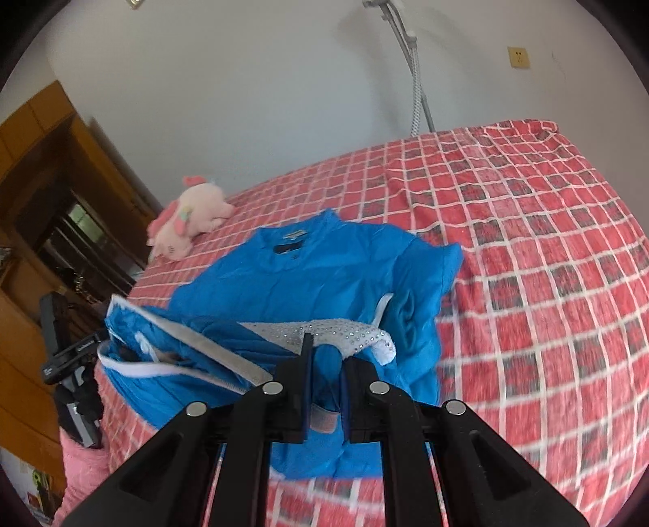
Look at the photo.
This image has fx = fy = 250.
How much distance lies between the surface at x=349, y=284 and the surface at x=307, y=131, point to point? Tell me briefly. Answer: They're about 96.3 cm apart.
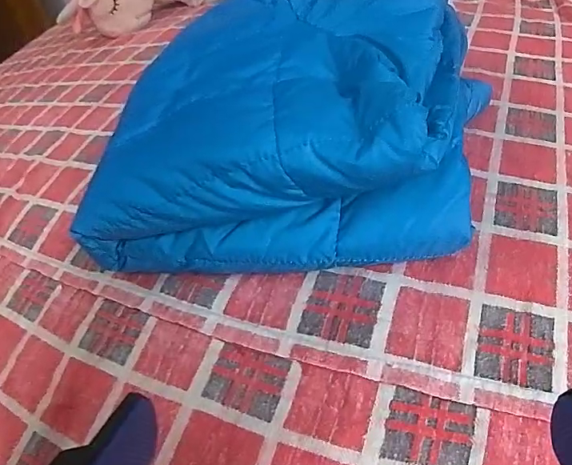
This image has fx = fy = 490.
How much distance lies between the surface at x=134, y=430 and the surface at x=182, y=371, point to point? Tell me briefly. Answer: They're about 15.9 cm apart.
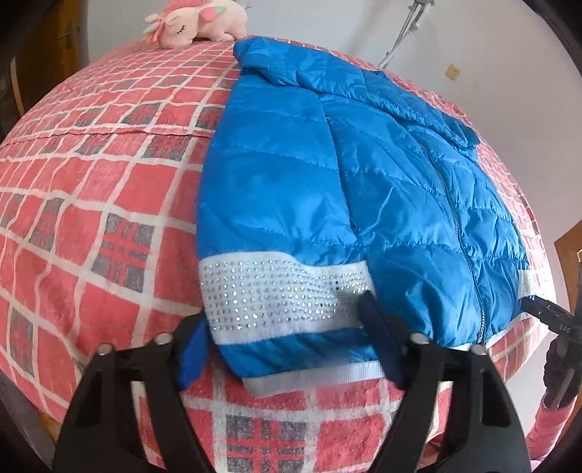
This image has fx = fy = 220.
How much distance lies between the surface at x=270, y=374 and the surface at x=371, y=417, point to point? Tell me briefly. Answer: They're about 7.3 cm apart.
